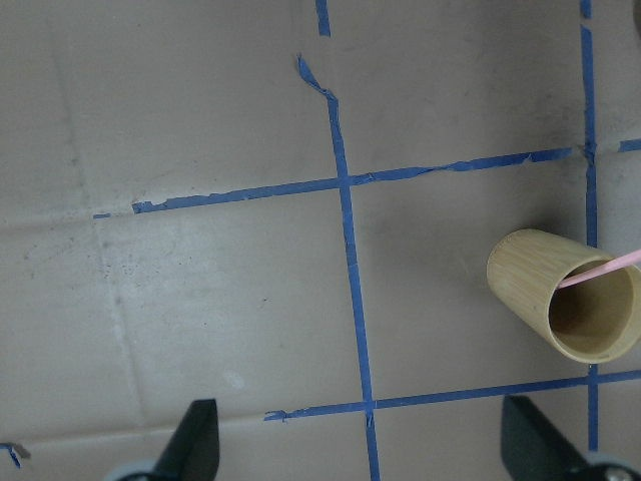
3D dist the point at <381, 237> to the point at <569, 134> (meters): 0.204
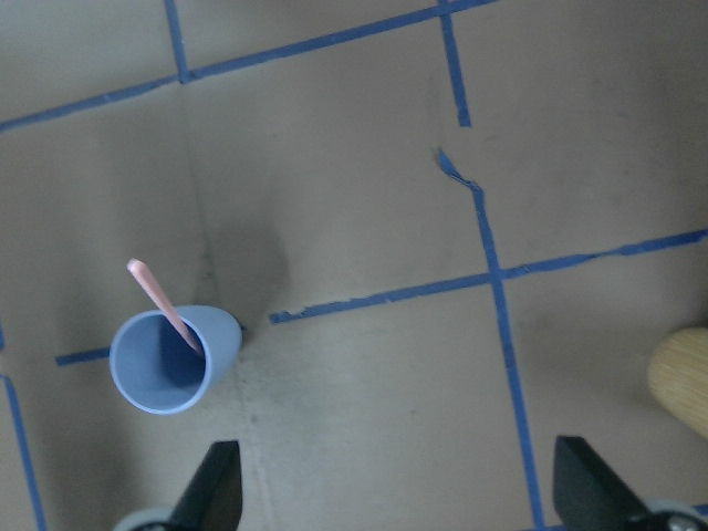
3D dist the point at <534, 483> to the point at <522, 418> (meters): 0.061
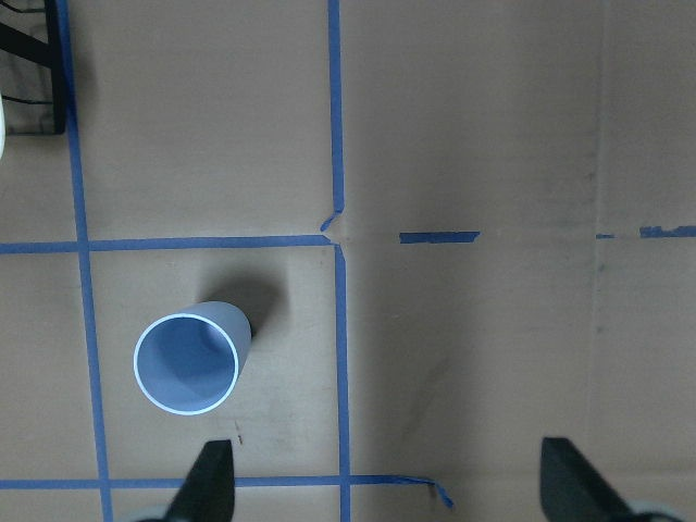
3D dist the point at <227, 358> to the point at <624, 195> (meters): 0.400
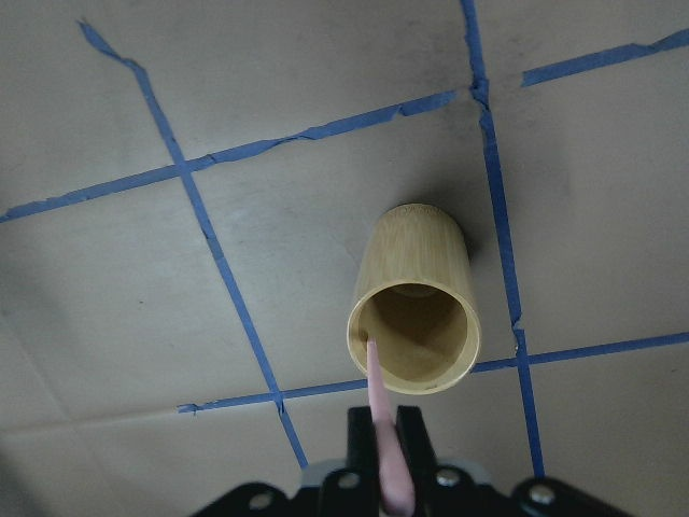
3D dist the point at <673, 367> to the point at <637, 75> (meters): 0.256
